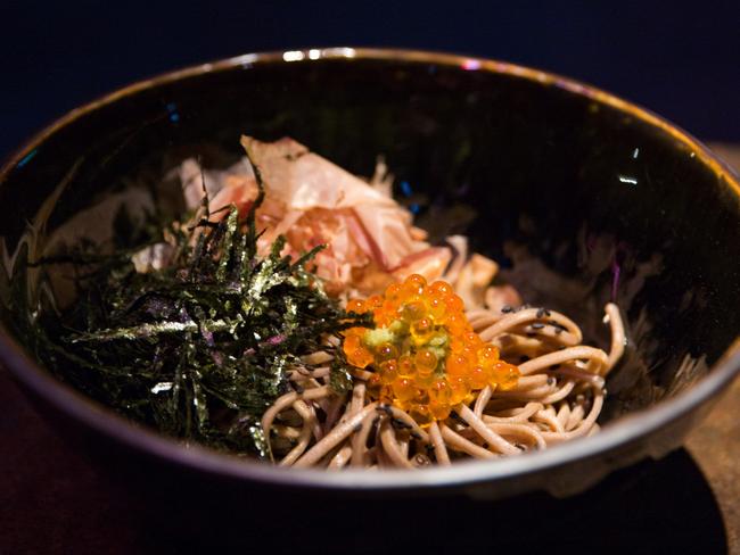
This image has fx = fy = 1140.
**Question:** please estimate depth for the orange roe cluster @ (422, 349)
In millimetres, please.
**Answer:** Around 247 mm

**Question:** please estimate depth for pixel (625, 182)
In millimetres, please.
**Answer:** Around 282 mm

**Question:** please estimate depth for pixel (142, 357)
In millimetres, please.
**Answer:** Around 255 mm

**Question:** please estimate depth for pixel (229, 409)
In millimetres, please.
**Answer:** Around 254 mm

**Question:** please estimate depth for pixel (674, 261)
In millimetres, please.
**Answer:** Around 266 mm

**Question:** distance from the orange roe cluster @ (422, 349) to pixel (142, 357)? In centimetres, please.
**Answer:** Around 6.3 cm

